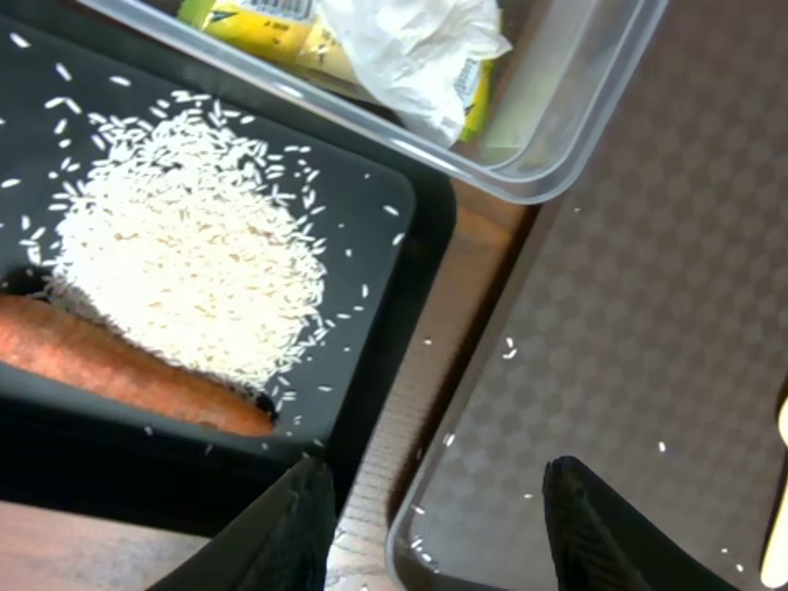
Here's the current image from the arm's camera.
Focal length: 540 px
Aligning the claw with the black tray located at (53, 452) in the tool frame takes 6.8 inches to the left and 3.8 inches down.
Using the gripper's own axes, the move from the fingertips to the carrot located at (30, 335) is 6.2 inches to the left, 1.3 inches down and 4.2 inches forward.
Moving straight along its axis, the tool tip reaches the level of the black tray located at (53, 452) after 4.4 inches.
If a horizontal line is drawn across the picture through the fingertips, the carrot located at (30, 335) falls above it.
